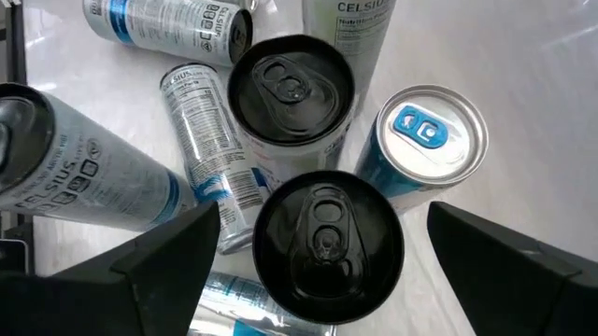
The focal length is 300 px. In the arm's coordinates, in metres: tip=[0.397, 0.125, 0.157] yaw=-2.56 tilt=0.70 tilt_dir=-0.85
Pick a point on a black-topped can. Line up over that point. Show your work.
Black-topped can: at (327, 237)
Going straight down, the gripper lands at: (327, 218)
Gap right in the picture ~ 0.000 m
Gap up in the picture ~ -0.007 m
Picture right, in the arm's axes = (cos(yaw), sin(yaw)) = (cos(-2.56), sin(-2.56)) = (-0.836, -0.549)
Picture up, in the arm's axes = (-sin(yaw), cos(yaw)) = (0.549, -0.836)
Move = gap right * picture right + gap up * picture up = 0.000 * (-0.836, -0.549) + (-0.007) * (0.549, -0.836) = (-0.004, 0.006) m
Target = tip + move = (0.397, 0.125) + (-0.004, 0.006) = (0.393, 0.131) m
Length of the move = sqrt((-0.004)**2 + 0.006**2) = 0.007 m
Lined up already (within 0.02 m)? 0.007 < 0.02, so yes
